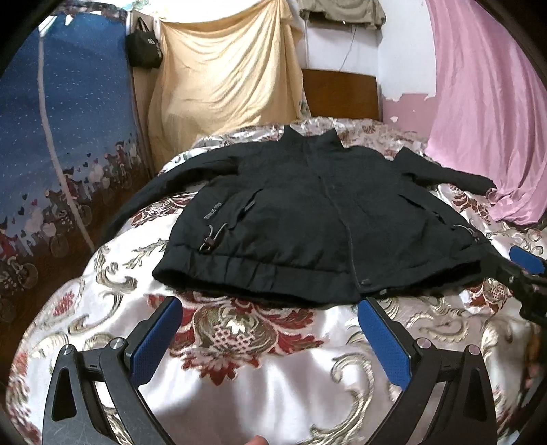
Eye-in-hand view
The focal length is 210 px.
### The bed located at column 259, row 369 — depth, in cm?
11.9 cm.

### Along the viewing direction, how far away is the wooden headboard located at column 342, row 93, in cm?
148.2 cm.

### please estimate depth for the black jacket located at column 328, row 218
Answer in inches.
11.2 in.

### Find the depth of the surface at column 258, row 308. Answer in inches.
8.0 in.

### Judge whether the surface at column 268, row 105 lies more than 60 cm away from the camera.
Yep.

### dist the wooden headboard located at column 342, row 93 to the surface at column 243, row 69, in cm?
89.6 cm.

